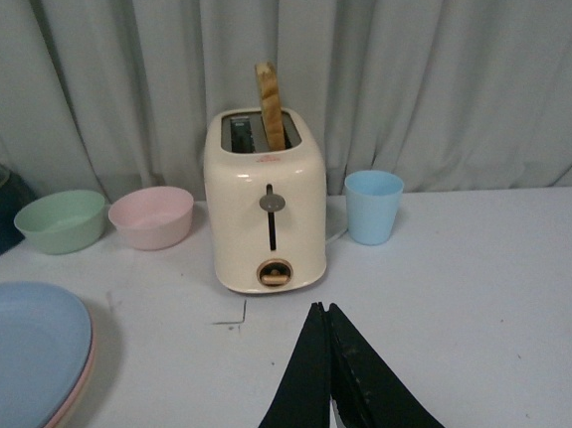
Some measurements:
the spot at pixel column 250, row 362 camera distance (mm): 376
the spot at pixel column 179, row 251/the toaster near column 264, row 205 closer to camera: toaster near column 264, row 205
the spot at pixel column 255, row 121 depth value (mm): 513
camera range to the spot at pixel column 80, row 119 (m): 0.56
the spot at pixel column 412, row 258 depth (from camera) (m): 0.52
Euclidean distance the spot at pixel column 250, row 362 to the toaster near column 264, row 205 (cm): 15
